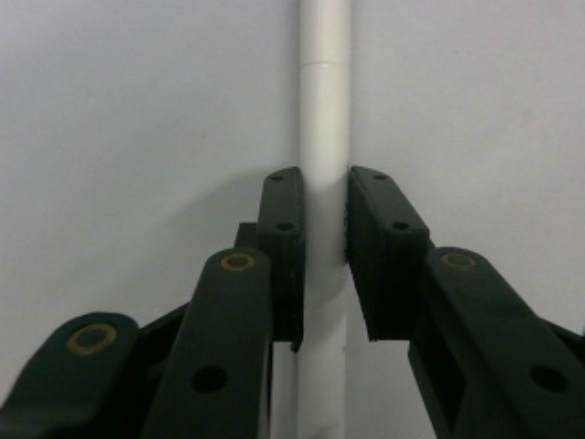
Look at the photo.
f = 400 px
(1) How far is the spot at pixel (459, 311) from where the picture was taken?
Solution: 6 cm
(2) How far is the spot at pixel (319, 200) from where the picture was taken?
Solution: 9 cm
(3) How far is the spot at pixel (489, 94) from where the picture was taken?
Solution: 11 cm
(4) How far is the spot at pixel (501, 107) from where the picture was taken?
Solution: 11 cm
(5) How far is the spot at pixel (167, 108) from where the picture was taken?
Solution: 11 cm
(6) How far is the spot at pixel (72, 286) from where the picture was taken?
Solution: 11 cm
